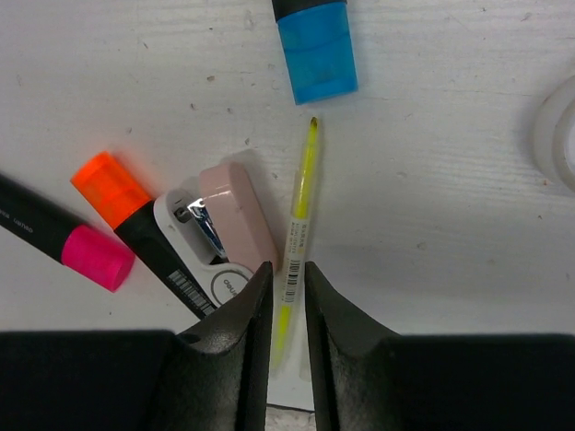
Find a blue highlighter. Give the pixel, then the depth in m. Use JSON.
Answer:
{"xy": [315, 45], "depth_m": 0.136}

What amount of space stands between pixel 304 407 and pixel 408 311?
0.300ft

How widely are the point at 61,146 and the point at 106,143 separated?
2.8 cm

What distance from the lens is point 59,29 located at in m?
0.170

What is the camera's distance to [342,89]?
5.57 inches

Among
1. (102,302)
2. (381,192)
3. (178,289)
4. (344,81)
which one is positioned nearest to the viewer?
(344,81)

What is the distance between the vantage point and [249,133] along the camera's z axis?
16.8 centimetres

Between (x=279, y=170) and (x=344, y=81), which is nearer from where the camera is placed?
(x=344, y=81)

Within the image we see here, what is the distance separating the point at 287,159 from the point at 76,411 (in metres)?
0.145

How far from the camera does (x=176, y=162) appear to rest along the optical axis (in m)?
0.180

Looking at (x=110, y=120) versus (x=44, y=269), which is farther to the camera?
(x=44, y=269)

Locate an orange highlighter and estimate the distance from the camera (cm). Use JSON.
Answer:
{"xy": [111, 188], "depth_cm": 17.5}

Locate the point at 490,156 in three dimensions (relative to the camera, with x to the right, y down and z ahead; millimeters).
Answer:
(85, -25, 150)

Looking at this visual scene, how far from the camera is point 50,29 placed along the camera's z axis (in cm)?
17.1

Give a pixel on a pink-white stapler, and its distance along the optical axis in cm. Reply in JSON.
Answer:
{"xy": [240, 215], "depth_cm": 15.7}

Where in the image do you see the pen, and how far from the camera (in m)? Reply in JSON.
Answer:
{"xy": [302, 192], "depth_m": 0.167}

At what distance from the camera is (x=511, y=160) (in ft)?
0.487

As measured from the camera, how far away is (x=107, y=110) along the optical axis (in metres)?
0.179

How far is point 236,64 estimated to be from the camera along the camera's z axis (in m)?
0.159

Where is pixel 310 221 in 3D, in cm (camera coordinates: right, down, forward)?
(1.1, 0.3, 17.6)

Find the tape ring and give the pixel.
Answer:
(546, 133)

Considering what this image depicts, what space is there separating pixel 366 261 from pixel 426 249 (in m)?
0.028
